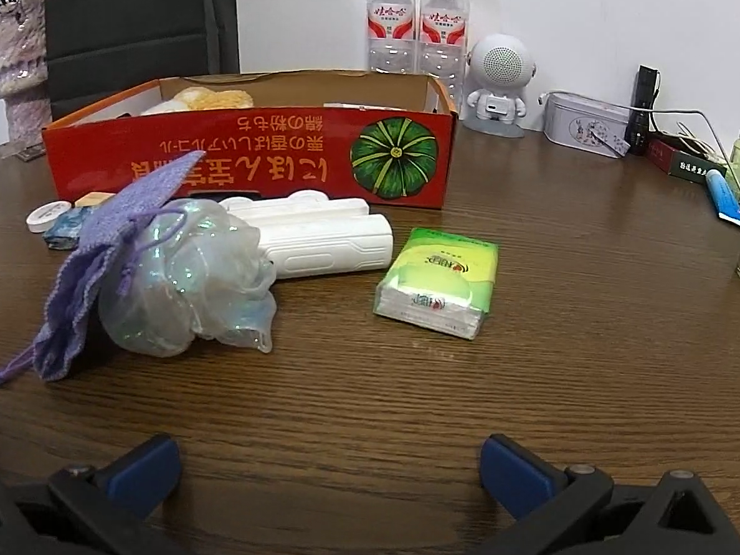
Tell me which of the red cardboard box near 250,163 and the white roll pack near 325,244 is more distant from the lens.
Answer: The red cardboard box
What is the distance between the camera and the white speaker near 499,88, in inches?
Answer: 19.3in
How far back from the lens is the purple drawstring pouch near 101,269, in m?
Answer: 0.147m
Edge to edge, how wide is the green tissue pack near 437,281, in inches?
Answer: 1.9in
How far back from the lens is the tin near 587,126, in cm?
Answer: 48.2cm
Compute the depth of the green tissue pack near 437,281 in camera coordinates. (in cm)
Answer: 20.6cm
